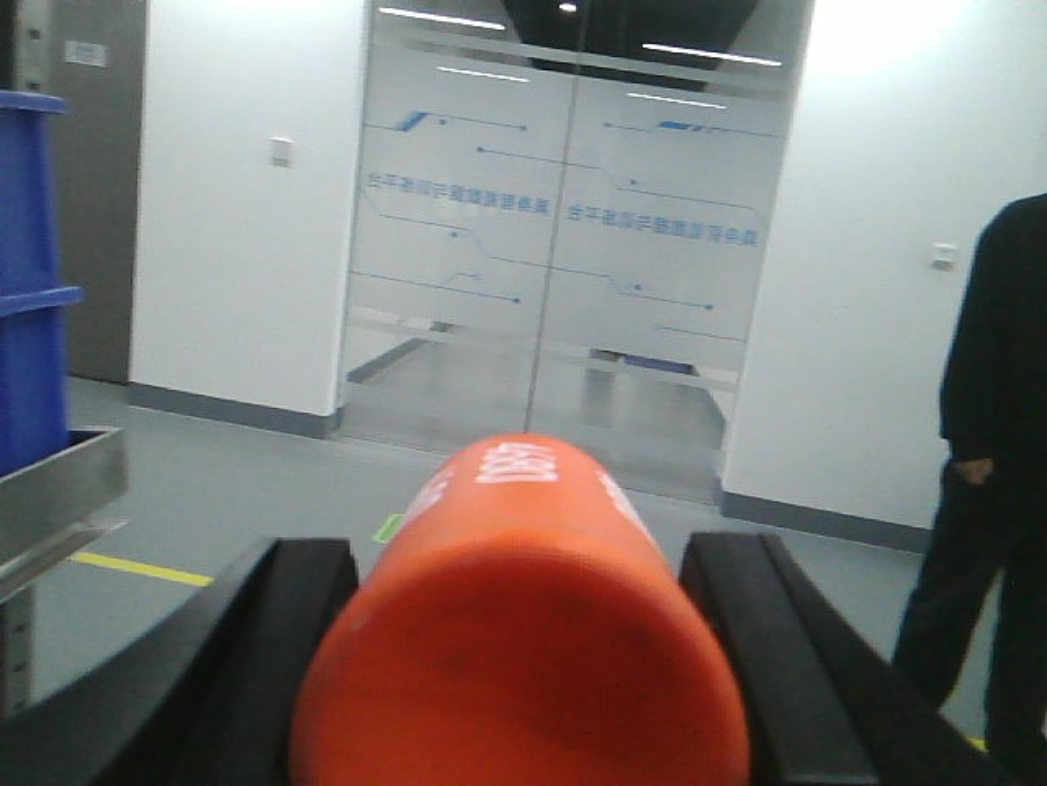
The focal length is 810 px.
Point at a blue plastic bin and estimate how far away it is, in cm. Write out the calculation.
Pixel: (35, 421)
Edges: (40, 95), (40, 459)
Apparent size = 459 − 95 = 364 px
Physical size ≈ 33.4 cm
Depth = focal length × physical size ÷ apparent size = 810 × 33.4 ÷ 364 = 74.3 cm
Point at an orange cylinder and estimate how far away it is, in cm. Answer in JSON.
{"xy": [521, 642], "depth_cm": 8.3}
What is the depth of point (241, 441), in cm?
346.2
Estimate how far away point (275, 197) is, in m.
3.48
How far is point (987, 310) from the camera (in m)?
1.65
